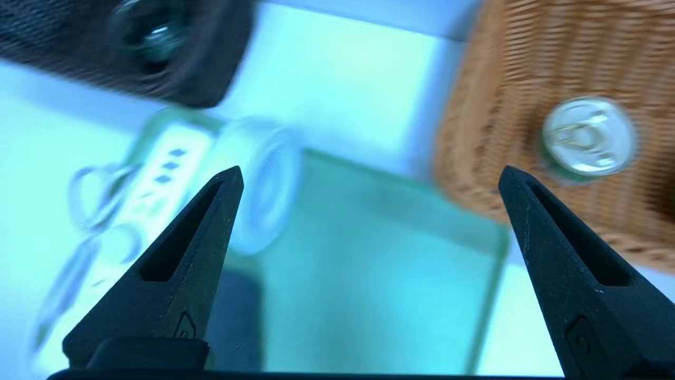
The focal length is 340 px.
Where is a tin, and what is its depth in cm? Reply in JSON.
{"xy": [587, 139], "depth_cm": 26.8}
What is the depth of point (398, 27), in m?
0.387
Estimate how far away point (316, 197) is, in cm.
33.8
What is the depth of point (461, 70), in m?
0.259
